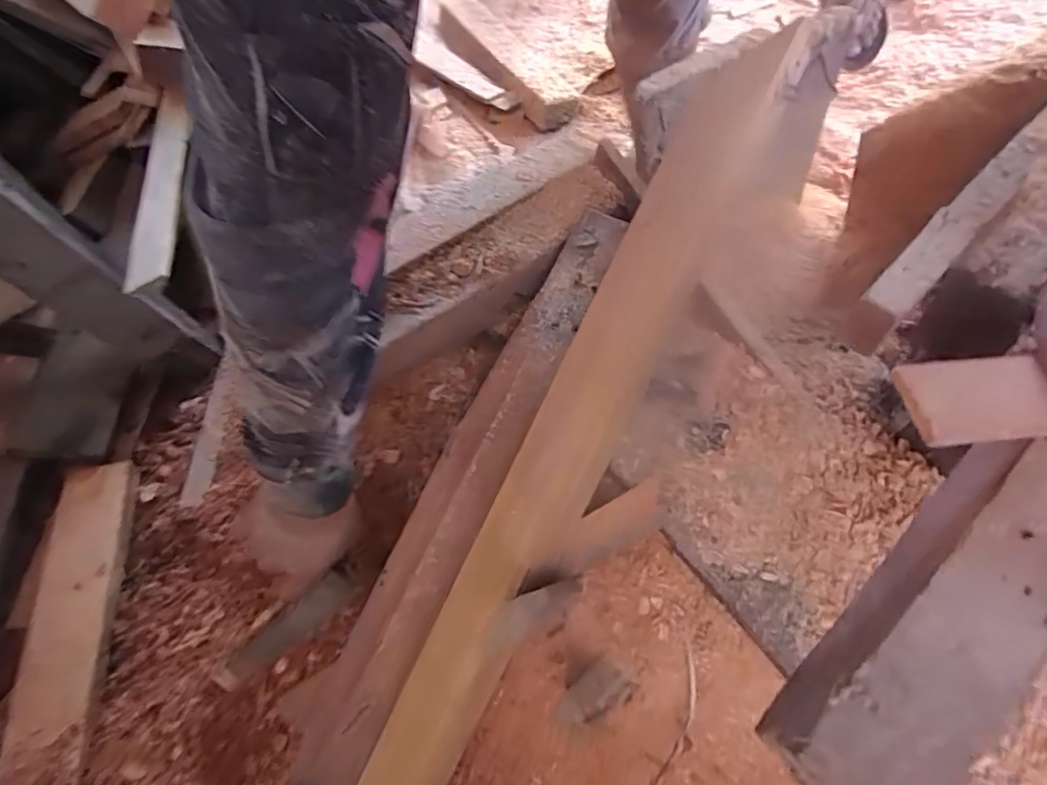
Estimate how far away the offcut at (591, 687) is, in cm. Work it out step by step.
Opposite edges: (619, 665), (566, 722)
Physical size ≈ 6.1 cm
Apparent size = √((619 − 566)² + (722 − 665)²) = 78 px
Focal length ≈ 540 px
Depth = focal length × physical size ÷ apparent size = 540 × 6.1 ÷ 78 = 42.2 cm
